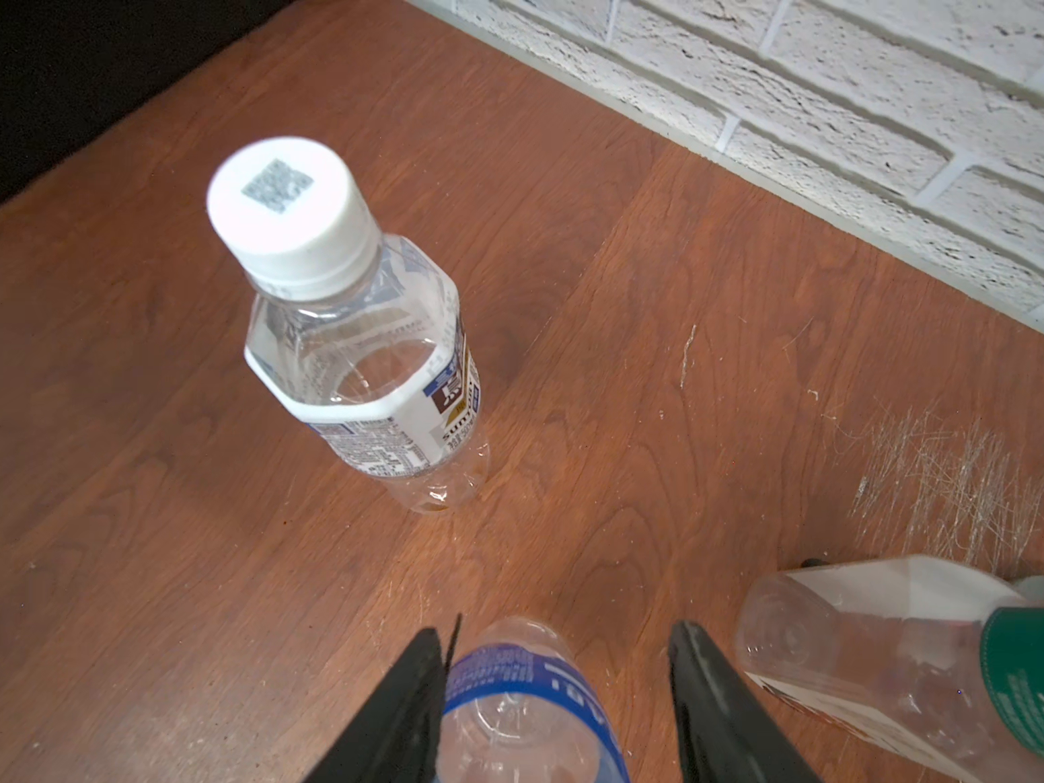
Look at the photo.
A grasp on the small white cap @ <290, 216> requires a jaw opening of about 27 mm.
Along the camera's viewing axis, the squarish bottle @ <358, 346> is 115 mm out.
